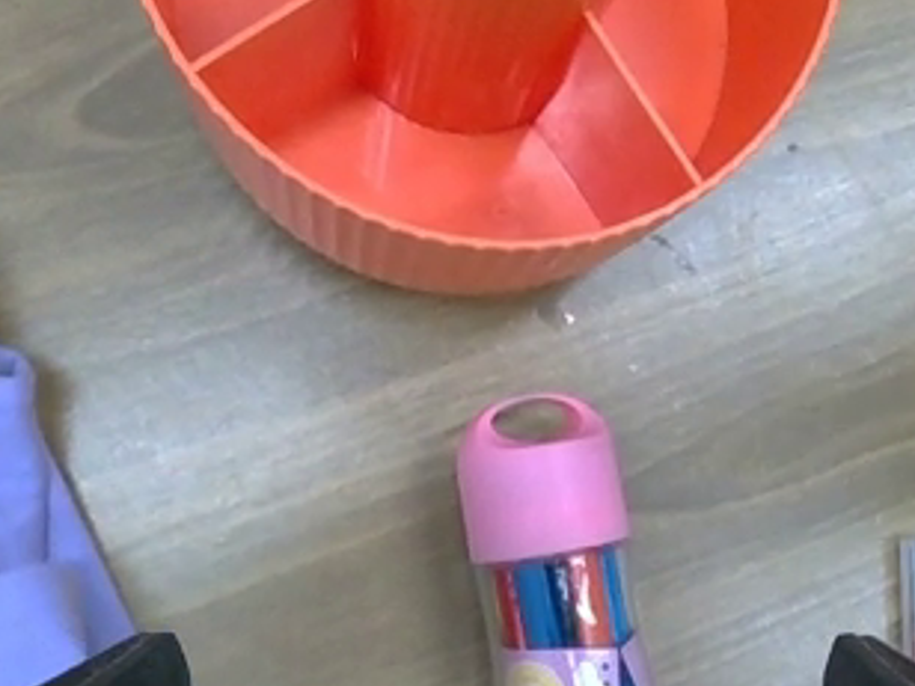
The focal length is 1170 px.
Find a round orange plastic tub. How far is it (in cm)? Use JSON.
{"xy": [479, 25], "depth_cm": 23.1}
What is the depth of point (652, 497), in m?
0.339
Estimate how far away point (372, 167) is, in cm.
29.7
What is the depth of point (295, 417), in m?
0.319
